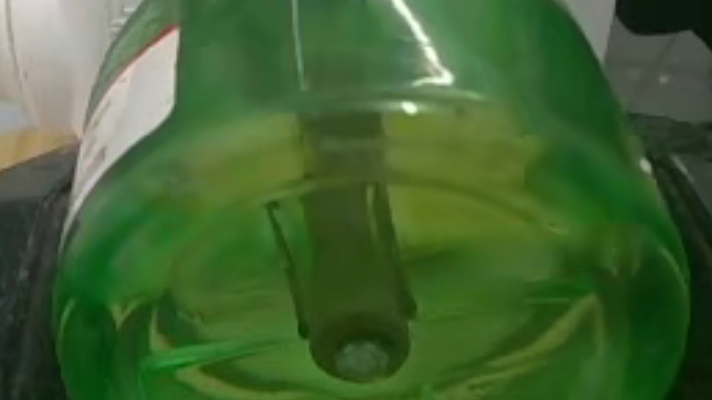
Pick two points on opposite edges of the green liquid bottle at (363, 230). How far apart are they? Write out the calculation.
Physical size ≈ 3.8 cm
Opposite edges: (67, 230), (674, 230)
Size in pixels = 674 − 67 = 607 px
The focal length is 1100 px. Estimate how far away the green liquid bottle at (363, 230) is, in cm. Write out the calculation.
Depth = focal length × physical size ÷ size in pixels = 1100 × 3.8 ÷ 607 = 6.9 cm
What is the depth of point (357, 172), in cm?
6.3
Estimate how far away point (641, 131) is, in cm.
8.4
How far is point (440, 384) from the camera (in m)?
0.074
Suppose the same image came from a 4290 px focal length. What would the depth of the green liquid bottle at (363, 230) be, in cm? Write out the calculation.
Depth = focal length × physical size ÷ size in pixels = 4290 × 3.8 ÷ 607 = 26.9 cm
